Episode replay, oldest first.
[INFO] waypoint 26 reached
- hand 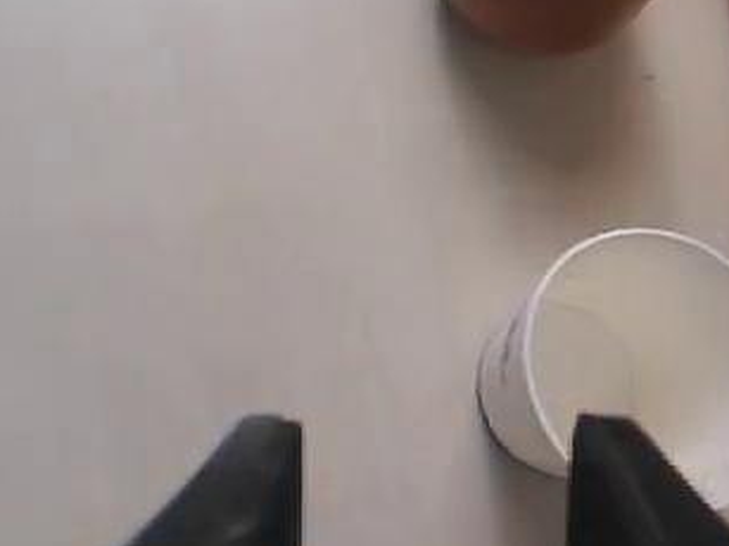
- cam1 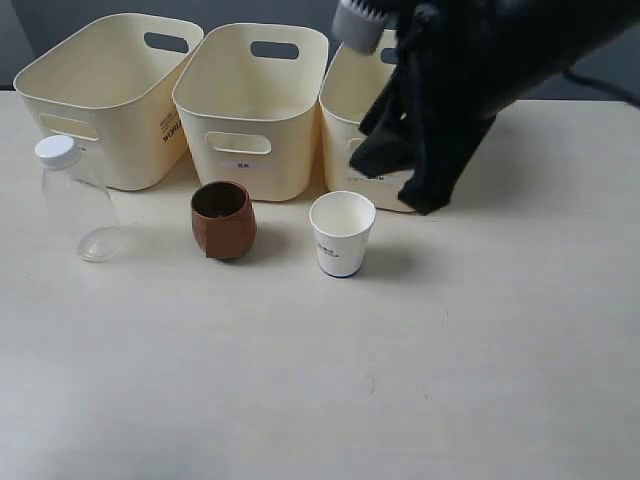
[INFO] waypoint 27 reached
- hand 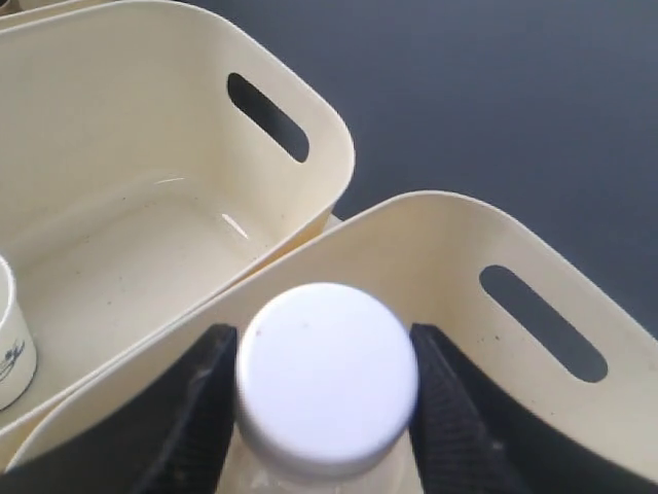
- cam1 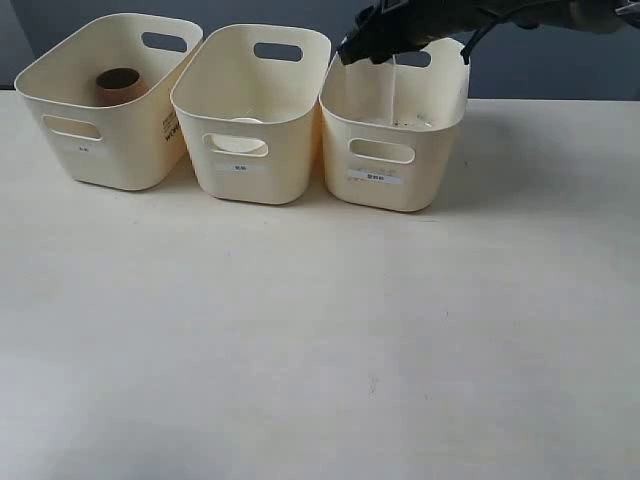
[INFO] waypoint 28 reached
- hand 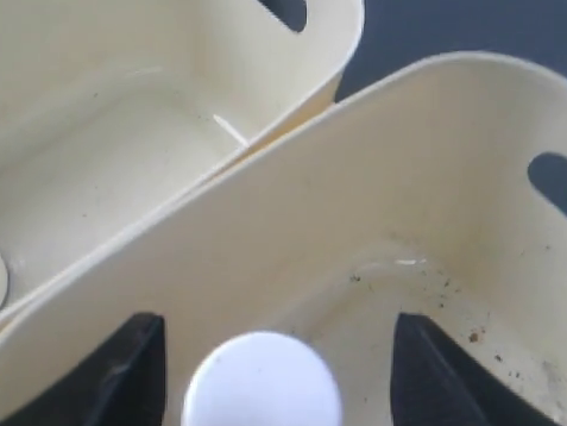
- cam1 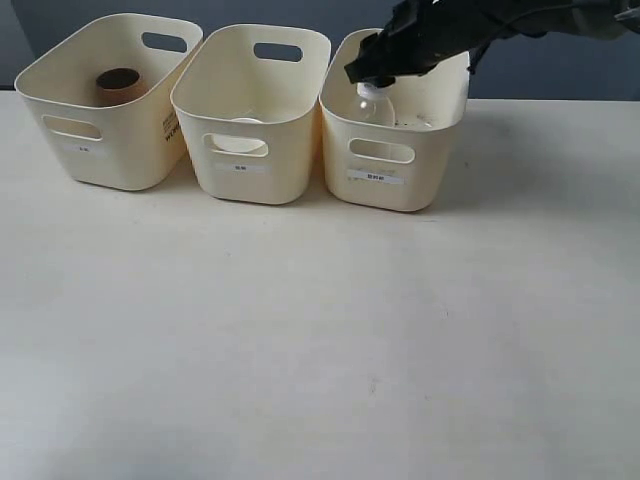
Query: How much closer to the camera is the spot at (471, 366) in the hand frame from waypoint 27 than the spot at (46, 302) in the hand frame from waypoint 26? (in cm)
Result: 26.4 centimeters
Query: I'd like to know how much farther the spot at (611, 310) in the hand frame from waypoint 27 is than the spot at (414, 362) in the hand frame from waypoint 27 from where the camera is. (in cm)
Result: ~13.1 centimeters
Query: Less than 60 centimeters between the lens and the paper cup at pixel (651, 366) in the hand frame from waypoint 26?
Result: yes
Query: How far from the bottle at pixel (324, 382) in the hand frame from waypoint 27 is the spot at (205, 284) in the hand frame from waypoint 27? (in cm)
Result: ~25.7 centimeters
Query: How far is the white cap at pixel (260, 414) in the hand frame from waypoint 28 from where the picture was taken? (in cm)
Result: ~14.6 centimeters
